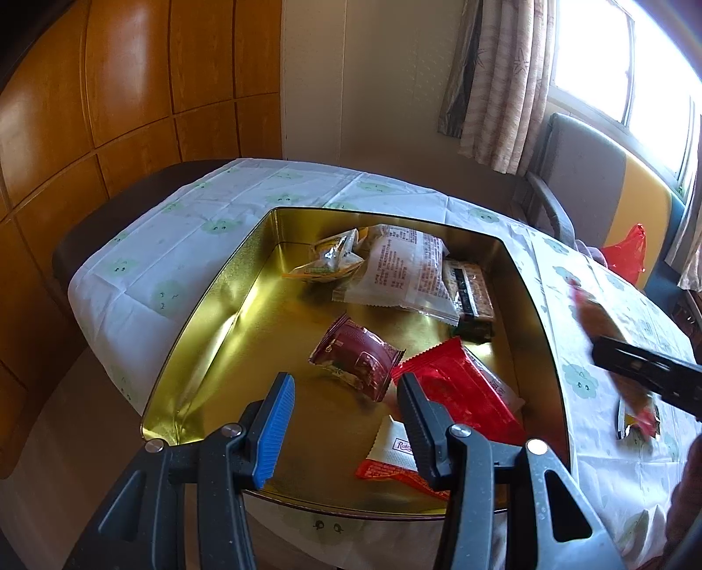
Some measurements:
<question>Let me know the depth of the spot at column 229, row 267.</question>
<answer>22.8 cm</answer>
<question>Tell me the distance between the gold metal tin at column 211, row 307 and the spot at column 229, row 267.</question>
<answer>4.2 cm</answer>
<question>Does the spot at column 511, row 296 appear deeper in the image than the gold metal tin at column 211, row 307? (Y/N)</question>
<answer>Y</answer>
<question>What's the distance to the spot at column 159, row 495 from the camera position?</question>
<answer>4.4 cm</answer>
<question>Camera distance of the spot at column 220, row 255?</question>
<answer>31.8 cm</answer>
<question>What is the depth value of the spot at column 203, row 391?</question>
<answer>19.1 cm</answer>
